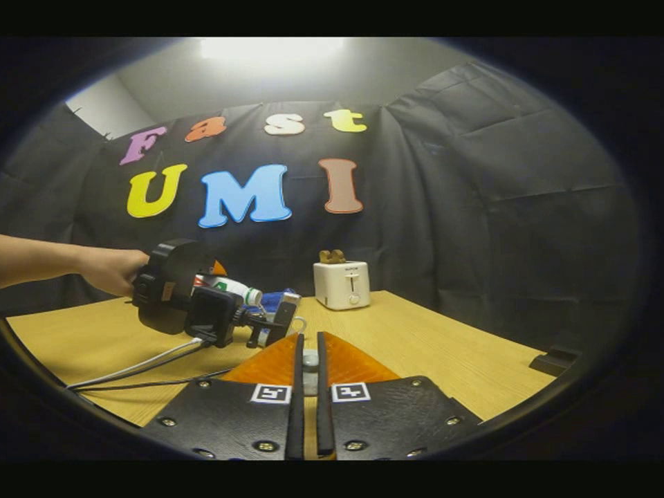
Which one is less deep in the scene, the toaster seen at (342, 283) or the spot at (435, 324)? The spot at (435, 324).
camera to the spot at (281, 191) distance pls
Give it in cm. 78.3 centimetres.
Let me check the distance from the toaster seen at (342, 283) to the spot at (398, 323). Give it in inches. 7.9 inches.
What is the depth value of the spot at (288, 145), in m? 0.819 metres.
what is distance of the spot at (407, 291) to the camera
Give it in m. 0.780 metres.
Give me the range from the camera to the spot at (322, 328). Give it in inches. 17.5 inches.
